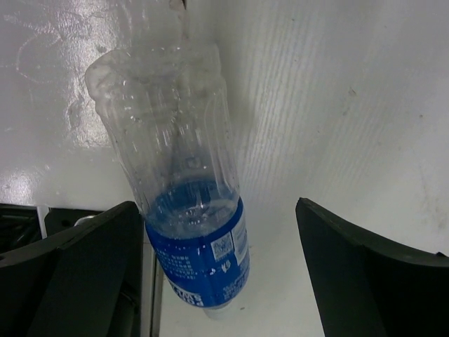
<question>Checking alignment with the blue-label bottle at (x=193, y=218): does the arm go left or right? Reply in plain English.</question>
<answer>For the blue-label bottle, it's left.</answer>
